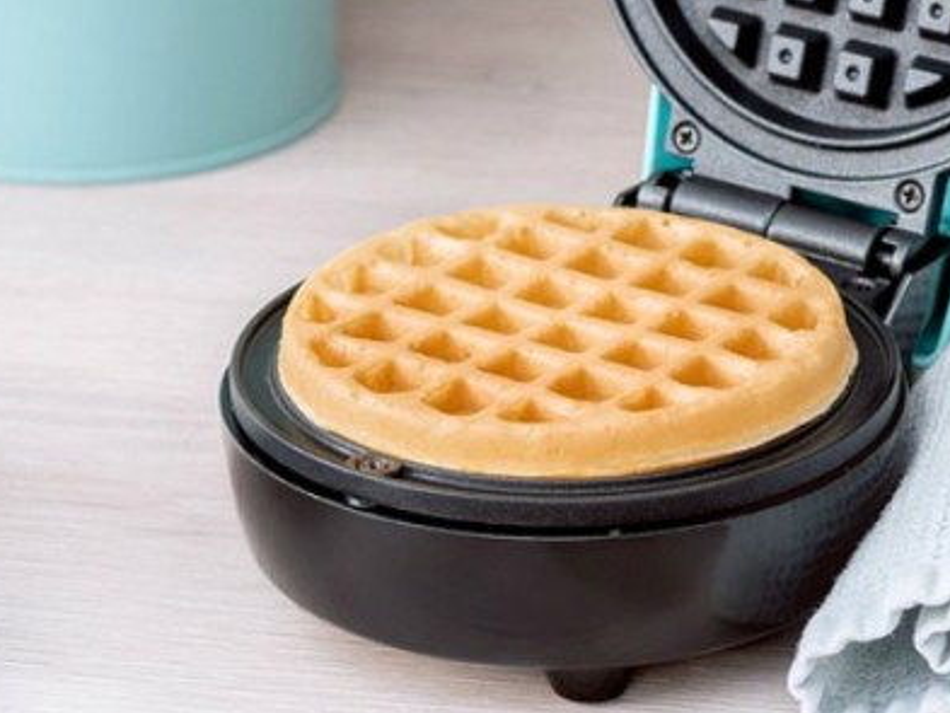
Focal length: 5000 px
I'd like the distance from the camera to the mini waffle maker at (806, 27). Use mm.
The camera is 926 mm from the mini waffle maker at (806, 27).
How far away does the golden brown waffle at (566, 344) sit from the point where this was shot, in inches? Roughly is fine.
34 in or so.
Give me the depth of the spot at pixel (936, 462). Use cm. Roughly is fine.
Roughly 85 cm from the viewpoint.
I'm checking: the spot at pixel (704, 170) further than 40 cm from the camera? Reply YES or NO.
YES.
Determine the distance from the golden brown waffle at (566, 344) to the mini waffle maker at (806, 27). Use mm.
Around 98 mm.
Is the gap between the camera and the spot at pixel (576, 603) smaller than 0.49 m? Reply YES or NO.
NO.
